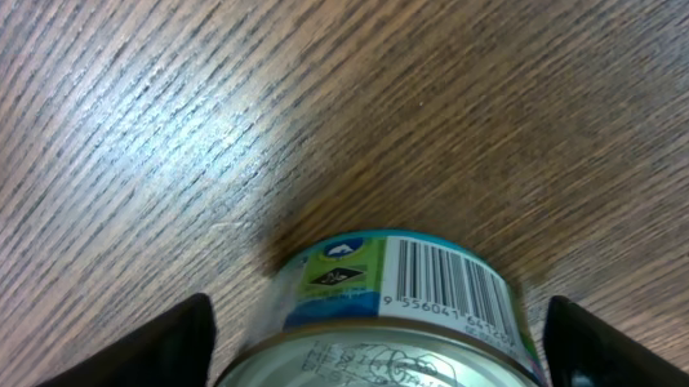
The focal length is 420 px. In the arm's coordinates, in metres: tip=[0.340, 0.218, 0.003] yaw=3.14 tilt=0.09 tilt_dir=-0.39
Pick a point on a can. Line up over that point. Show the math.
Can: at (392, 317)
Where the gripper would land: (383, 271)
Error right in the image ~ 0.004 m
Error up in the image ~ 0.013 m (measured in the arm's xy plane; from this camera angle, the point appears below the landing spot)
Image right, in the arm's axes = (cos(yaw), sin(yaw)) = (cos(3.14), sin(3.14)) = (-1.000, 0.002)
Image up, in the arm's axes = (-sin(yaw), cos(yaw)) = (-0.002, -1.000)
Move = error right * image right + error up * image up = 0.004 * (-1.000, 0.002) + 0.013 * (-0.002, -1.000) = (-0.004, -0.013) m
New position = tip + move = (0.340, 0.218) + (-0.004, -0.013) = (0.336, 0.205) m
Distance to move = sqrt((-0.004)**2 + (-0.013)**2) = 0.014 m
Lined up before the move (within 0.02 m)? 0.014 < 0.02, so yes
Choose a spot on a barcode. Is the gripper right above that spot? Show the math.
Barcode: at (441, 279)
Where the gripper would land: (383, 271)
Error right in the image ~ 0.013 m
Error up in the image ~ 0.012 m
Image right, in the arm's axes = (cos(yaw), sin(yaw)) = (cos(3.14), sin(3.14)) = (-1.000, 0.002)
Image up, in the arm's axes = (-sin(yaw), cos(yaw)) = (-0.002, -1.000)
Move = error right * image right + error up * image up = 0.013 * (-1.000, 0.002) + 0.012 * (-0.002, -1.000) = (-0.013, -0.012) m
New position = tip + move = (0.340, 0.218) + (-0.013, -0.012) = (0.327, 0.206) m
Distance to move = sqrt((-0.013)**2 + (-0.012)**2) = 0.018 m
Lined up (within 0.02 m)? 0.018 < 0.02, so yes
